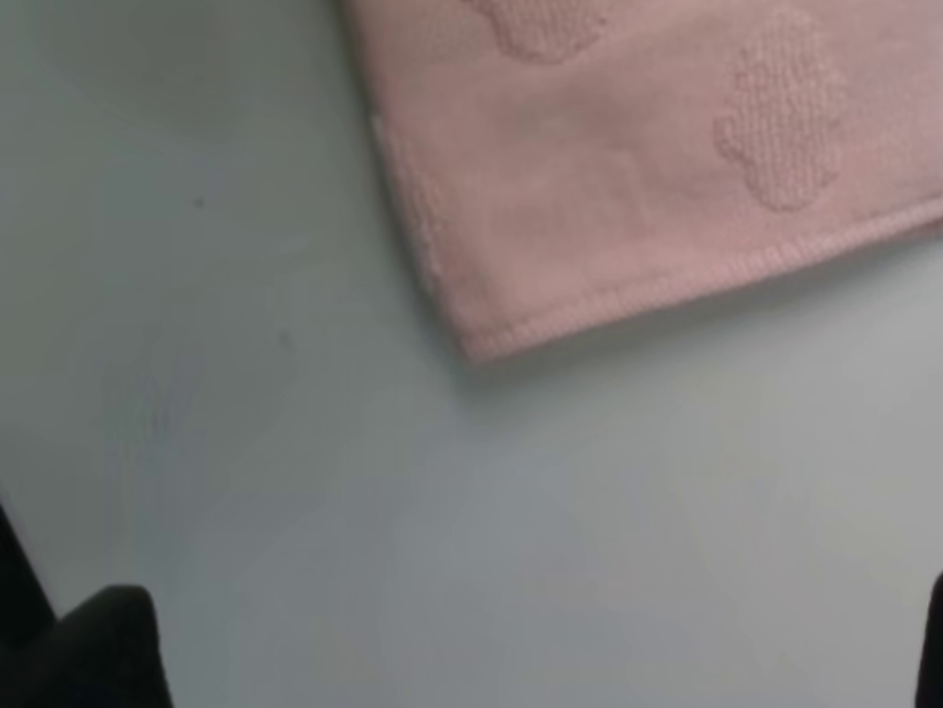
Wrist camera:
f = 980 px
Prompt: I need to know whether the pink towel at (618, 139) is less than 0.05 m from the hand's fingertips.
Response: no

